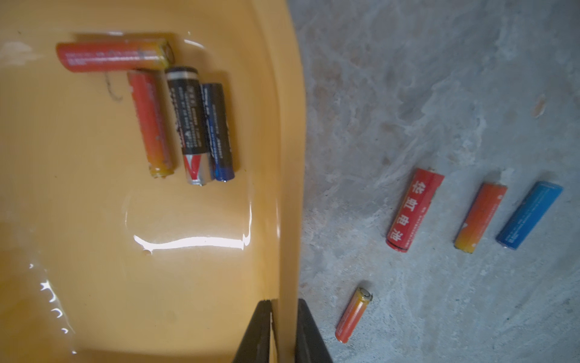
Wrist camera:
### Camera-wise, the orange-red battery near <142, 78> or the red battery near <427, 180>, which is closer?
the orange-red battery

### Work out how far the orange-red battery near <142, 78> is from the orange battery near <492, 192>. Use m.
0.202 m

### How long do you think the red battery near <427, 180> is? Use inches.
1.9 in

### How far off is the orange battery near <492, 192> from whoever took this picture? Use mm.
124 mm

